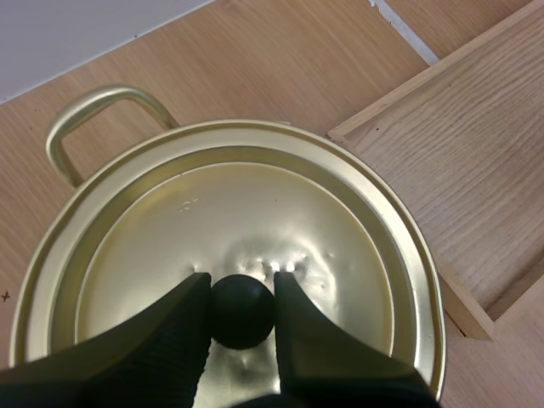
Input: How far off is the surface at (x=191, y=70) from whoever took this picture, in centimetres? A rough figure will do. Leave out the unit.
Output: 24
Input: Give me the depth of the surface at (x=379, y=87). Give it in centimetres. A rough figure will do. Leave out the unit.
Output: 26
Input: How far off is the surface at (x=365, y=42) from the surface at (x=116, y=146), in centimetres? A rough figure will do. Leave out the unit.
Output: 21
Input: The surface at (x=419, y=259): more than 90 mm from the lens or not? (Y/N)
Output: Y
